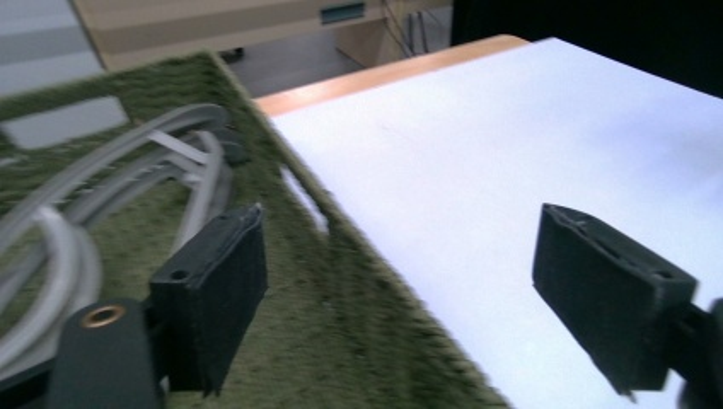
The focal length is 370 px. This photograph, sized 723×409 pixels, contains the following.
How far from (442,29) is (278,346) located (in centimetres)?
207.6

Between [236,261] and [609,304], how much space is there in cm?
7.8

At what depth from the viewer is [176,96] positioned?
33.4 cm

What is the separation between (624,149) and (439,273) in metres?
0.295

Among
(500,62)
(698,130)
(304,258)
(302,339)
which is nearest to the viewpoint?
(302,339)

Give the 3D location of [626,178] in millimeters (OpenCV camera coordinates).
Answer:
(277, -27, 384)

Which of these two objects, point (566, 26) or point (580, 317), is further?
point (566, 26)

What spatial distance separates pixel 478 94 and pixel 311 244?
0.374 meters

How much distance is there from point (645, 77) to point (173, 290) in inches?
27.71

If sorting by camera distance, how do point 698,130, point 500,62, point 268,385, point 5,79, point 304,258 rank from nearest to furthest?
point 268,385 < point 304,258 < point 698,130 < point 500,62 < point 5,79

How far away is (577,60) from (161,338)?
709 mm

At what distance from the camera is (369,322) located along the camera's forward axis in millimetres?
195

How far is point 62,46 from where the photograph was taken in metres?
1.079

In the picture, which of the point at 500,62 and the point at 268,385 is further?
the point at 500,62

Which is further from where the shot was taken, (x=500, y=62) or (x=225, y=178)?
(x=500, y=62)

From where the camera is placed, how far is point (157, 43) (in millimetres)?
1234

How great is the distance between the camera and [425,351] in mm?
150

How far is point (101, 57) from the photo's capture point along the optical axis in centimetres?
116.5

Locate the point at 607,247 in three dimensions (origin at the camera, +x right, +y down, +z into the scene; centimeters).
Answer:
(5.1, 0.9, 7.6)

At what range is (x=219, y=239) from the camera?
7.9 centimetres

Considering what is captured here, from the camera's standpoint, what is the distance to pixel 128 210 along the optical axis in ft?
1.095

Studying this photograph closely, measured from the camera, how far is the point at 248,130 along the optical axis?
294mm

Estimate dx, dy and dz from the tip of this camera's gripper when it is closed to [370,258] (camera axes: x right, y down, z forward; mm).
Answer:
(-6, 15, 42)

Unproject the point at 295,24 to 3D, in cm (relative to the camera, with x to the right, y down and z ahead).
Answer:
(-26.2, -70.6, 145.2)

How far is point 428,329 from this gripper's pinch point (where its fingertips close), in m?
0.049

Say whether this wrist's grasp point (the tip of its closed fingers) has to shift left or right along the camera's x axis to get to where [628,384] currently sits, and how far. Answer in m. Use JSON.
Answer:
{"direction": "right", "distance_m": 0.042}

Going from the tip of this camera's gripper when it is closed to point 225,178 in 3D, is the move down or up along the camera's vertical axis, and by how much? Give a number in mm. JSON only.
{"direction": "up", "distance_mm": 31}
